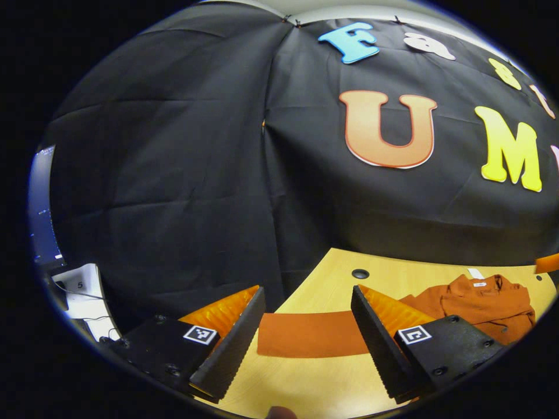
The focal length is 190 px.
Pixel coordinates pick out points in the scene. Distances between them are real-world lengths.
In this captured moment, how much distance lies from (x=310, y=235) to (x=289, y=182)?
24.4 centimetres

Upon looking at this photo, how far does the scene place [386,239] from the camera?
566 millimetres

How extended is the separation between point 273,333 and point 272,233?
0.476 metres

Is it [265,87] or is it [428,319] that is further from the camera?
[265,87]

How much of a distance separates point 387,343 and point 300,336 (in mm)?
306

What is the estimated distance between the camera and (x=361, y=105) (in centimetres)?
49.3

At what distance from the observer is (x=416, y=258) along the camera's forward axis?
52.1 centimetres

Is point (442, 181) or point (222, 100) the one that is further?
point (222, 100)

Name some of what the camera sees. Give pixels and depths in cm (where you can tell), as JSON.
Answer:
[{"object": "black cloth wall", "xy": [203, 174], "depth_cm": 59.5}, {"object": "outstretched sleeve", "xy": [314, 334], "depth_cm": 28.0}, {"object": "monitor", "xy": [43, 203]}]

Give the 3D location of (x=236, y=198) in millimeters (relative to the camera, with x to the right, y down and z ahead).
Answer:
(-157, -44, 659)

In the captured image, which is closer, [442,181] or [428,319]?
[428,319]

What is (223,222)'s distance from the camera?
0.647 m

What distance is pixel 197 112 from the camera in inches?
21.15

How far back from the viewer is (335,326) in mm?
295

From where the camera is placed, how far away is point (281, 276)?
30.19 inches

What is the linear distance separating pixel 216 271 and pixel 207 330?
644 mm

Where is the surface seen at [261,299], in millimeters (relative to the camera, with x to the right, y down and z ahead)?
(-17, 83, 135)

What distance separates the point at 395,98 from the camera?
42.4 cm
